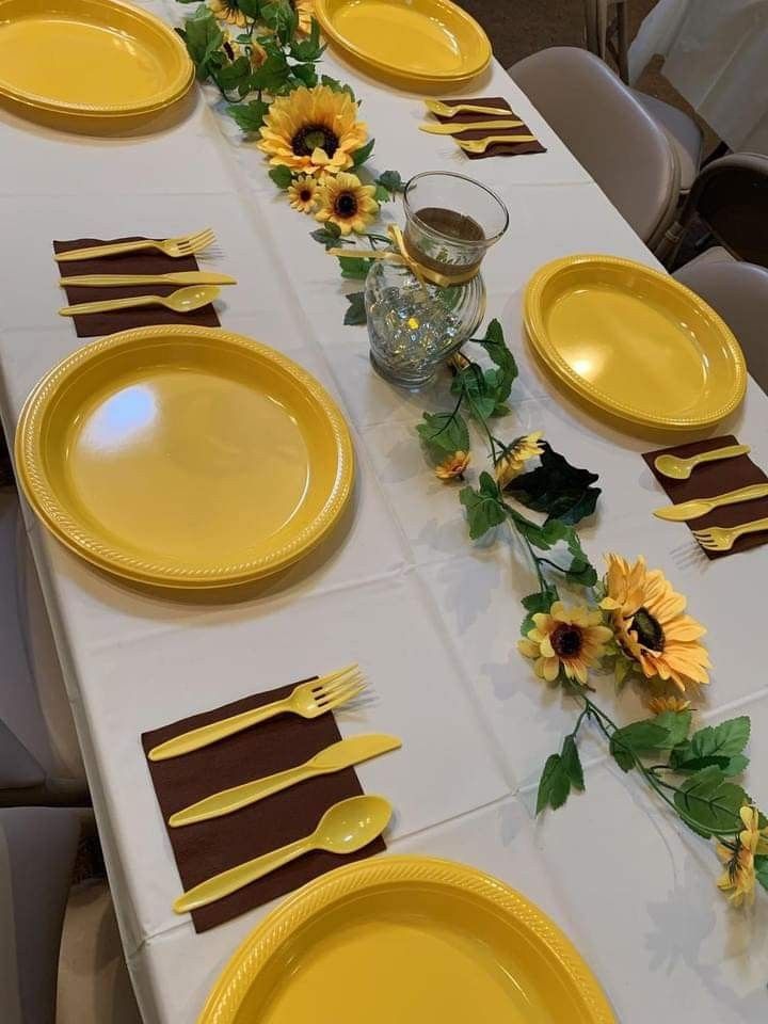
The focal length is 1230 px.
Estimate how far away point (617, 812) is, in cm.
86.5
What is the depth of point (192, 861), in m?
0.77
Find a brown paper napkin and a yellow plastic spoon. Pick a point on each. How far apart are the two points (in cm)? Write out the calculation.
Brown paper napkin: pixel (259, 816), depth ≈ 80.1 cm
Yellow plastic spoon: pixel (326, 835), depth ≈ 80.2 cm
Difference in the image plane ≈ 4.6 cm
Depth difference = 80.2 − 80.1 = 0.1 cm
Straight-line distance = √(difference in the image plane² + depth difference²) = √(4.6² + 0.1²) = 4.6 cm
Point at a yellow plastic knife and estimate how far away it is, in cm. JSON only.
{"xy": [286, 778], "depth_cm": 81.7}
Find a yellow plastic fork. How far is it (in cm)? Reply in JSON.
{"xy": [290, 705], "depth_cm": 84.6}
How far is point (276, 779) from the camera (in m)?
0.82
